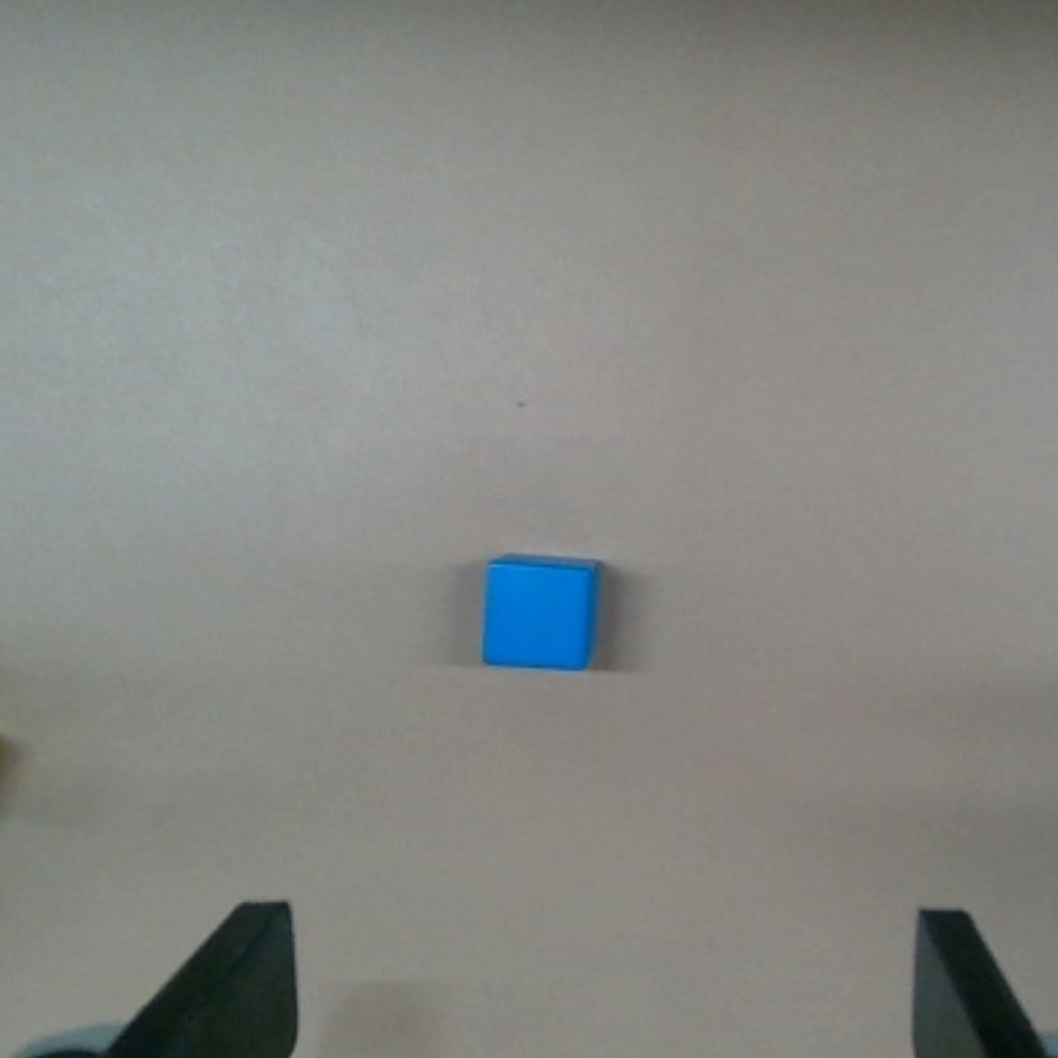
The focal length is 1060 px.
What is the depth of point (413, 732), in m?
0.557
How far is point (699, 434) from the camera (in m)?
0.542
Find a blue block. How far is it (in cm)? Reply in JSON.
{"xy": [535, 595], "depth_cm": 50.0}
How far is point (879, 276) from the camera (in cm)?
53.5
